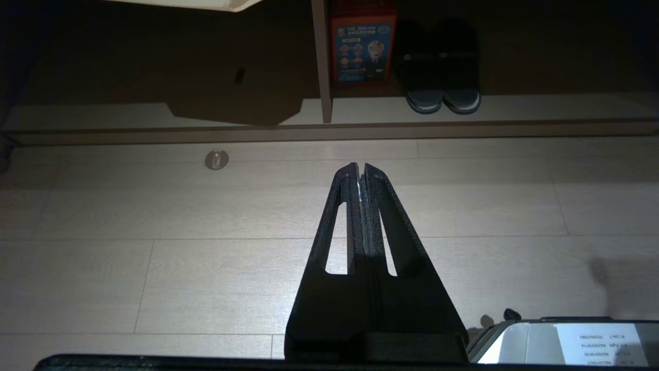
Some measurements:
distance camera to the spot at pixel (163, 269):
73.0 centimetres.
the spot at pixel (435, 195) depth from viewpoint:
77.7 centimetres.
distance camera to the spot at pixel (531, 144):
82.0 centimetres.
